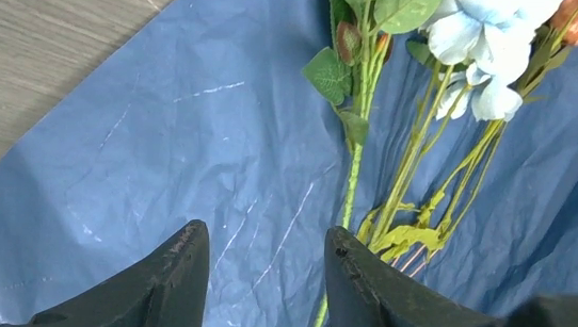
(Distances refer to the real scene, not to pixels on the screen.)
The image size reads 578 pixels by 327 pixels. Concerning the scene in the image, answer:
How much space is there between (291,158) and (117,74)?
119 mm

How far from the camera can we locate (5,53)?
0.742 ft

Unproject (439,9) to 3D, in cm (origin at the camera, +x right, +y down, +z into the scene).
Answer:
(8.5, -8.7, 26.5)

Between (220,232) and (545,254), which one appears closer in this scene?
(220,232)

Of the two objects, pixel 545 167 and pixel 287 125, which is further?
pixel 545 167

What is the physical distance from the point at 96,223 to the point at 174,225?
0.151 feet

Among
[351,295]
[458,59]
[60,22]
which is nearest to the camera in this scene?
[351,295]

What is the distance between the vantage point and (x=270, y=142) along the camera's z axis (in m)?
0.296

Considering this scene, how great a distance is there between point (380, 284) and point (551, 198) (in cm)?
35.2

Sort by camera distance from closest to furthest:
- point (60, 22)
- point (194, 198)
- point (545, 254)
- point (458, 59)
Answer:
point (60, 22)
point (458, 59)
point (194, 198)
point (545, 254)

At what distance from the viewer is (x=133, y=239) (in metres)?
0.277

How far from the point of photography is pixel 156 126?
0.264 metres

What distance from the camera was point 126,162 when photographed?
10.34 inches

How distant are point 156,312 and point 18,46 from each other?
206 millimetres

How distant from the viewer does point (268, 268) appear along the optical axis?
0.319 metres

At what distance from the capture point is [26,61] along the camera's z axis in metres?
0.231

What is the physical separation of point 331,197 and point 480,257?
0.547 ft

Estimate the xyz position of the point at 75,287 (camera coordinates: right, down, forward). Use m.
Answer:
(-0.128, 0.074, 0.268)

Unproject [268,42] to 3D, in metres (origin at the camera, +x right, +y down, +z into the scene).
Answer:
(-0.013, -0.073, 0.278)

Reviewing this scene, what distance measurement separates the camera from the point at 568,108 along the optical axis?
390 mm

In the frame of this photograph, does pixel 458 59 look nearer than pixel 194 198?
Yes

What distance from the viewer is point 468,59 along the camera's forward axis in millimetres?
296

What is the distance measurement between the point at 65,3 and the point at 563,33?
31.9 centimetres
